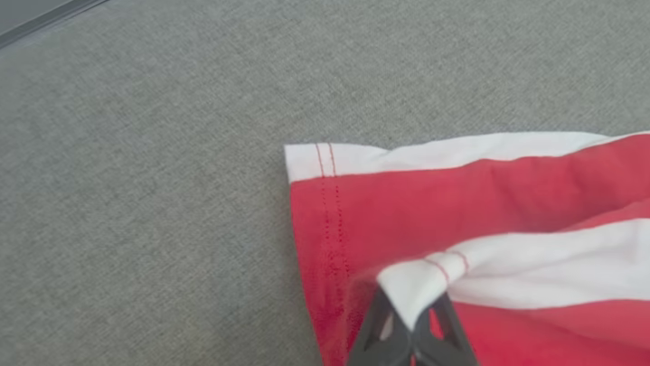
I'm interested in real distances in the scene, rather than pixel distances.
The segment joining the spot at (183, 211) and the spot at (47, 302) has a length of 4.6 cm.
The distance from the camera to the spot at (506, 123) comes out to 22.2 cm.
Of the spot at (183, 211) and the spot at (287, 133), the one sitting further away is the spot at (287, 133).
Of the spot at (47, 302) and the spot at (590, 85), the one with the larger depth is the spot at (590, 85).
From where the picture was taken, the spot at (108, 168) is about 17.0 cm away.
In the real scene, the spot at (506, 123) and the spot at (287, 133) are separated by 11.0 cm, point to point.
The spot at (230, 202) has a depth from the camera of 17.3 cm.
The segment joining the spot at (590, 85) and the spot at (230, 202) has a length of 20.9 cm.
